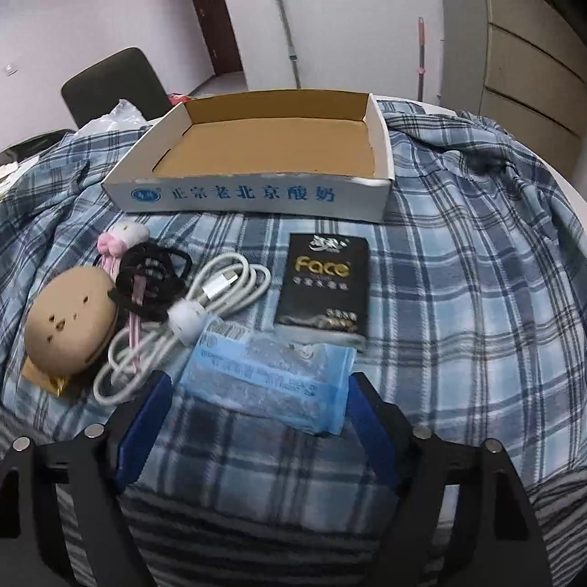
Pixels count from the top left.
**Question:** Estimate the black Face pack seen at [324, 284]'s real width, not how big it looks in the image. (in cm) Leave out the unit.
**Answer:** 4.6

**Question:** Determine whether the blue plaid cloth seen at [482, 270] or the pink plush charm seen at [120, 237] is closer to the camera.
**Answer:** blue plaid cloth

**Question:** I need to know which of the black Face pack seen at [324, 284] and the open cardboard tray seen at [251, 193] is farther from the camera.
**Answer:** open cardboard tray

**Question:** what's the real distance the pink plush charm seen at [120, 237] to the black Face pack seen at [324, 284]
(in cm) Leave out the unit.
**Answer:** 15.4

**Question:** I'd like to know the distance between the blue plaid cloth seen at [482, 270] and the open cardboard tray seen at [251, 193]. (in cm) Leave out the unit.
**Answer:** 17.6

